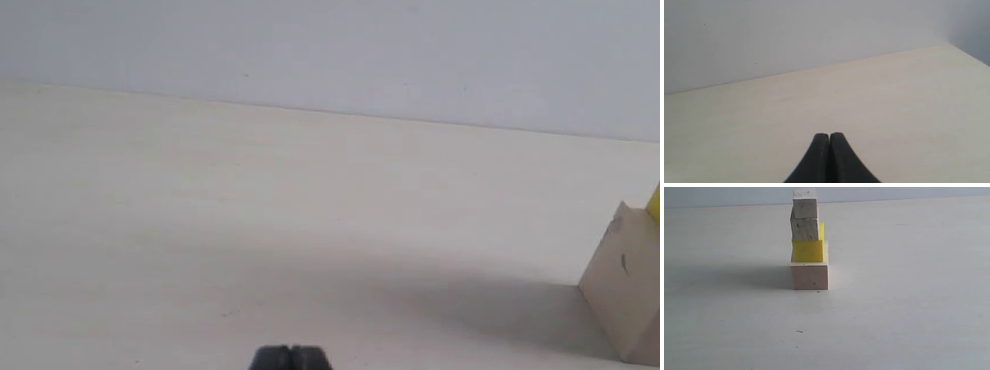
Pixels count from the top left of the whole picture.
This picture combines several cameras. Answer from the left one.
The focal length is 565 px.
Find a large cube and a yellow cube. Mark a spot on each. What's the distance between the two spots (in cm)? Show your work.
Large cube: pixel (625, 289), depth ≈ 38.7 cm
Yellow cube: pixel (653, 202), depth ≈ 38.4 cm
Gap across the image ≈ 6.0 cm
Depth gap = 38.7 - 38.4 = 0.3 cm
Total distance = √(gap across the image² + depth gap²) = √(6.0² + 0.3²) = 6.0 cm
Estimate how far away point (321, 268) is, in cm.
43.2
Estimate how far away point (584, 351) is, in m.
0.387
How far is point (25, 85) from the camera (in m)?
0.651
